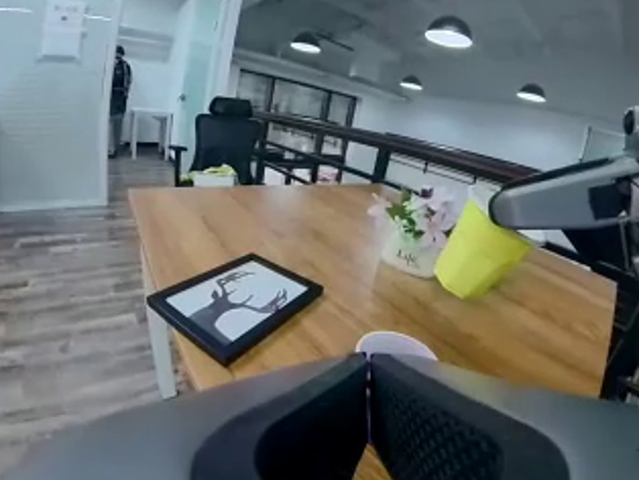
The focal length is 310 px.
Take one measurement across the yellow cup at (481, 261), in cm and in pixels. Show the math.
Real span ≈ 5.5 cm
Edges: (448, 236), (503, 278)
Span in the image = √((503 - 448)² + (278 - 236)²) = 69 px
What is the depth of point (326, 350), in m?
0.36
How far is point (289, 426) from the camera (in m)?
0.07
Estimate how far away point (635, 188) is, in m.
0.15
